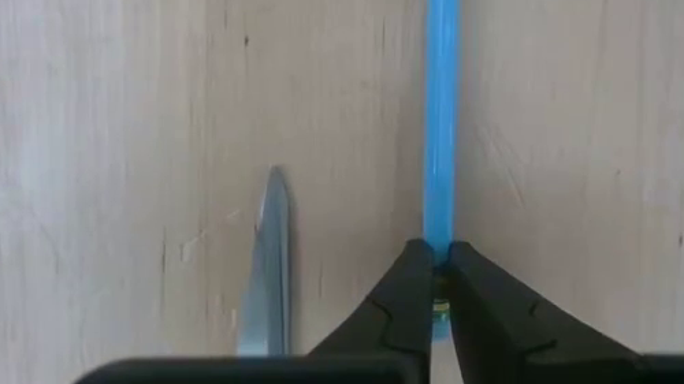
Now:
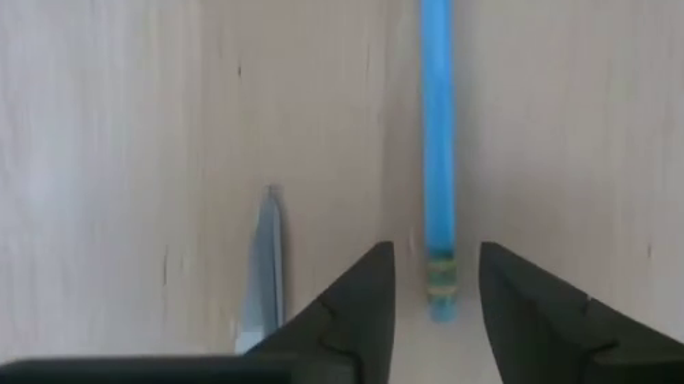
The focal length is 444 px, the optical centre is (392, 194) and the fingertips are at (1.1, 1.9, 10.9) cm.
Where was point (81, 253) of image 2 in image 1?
[75, 244]
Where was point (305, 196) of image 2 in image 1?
[310, 190]
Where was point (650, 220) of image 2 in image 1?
[679, 215]
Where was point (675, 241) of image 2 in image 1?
out of view
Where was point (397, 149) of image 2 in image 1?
[409, 138]
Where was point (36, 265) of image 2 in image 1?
[27, 257]
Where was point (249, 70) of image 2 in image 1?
[258, 41]
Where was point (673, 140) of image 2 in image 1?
out of view
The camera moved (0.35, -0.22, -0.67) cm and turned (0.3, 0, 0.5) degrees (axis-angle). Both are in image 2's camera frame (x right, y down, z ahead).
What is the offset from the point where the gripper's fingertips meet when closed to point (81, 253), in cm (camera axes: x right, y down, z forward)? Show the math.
Match in image 1: (75, 244)
Lens distortion: small
Corrected for the turn = (75, 244) rotated by (-0.3, 0, -0.5) degrees = (75, 249)
Shift in x = 75 - 81 = -6 px, too small to triangulate
Depth by eye ≈ 12.0 cm
Right of the camera = (x - centre x) * depth / focal length = (81 - 392) * 12.0 / 444 = -8.4 cm
Down from the camera = (y - centre y) * depth / focal length = (253 - 194) * 12.0 / 444 = 1.6 cm
Offset = (right, down, depth) - fingertips = (-8.4, 1.6, 12.0) - (1.1, 1.9, 10.9) = (-9.5, -0.3, 1.1) cm
Would the fingertips close on that exact spot? no
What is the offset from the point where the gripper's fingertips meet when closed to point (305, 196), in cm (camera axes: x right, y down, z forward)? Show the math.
Match in image 1: (310, 190)
Lens distortion: small
Corrected for the turn = (310, 190) rotated by (-0.3, 0, -0.5) degrees = (310, 193)
Shift in x = 310 - 305 = 5 px, too small to triangulate
Depth by eye ≈ 11.5 cm
Right of the camera = (x - centre x) * depth / focal length = (305 - 392) * 11.5 / 444 = -2.3 cm
Down from the camera = (y - centre y) * depth / focal length = (196 - 194) * 11.5 / 444 = 0.1 cm
Offset = (right, down, depth) - fingertips = (-2.3, 0.1, 11.5) - (1.1, 1.9, 10.9) = (-3.4, -1.8, 0.6) cm
Would the fingertips close on that exact spot? maybe
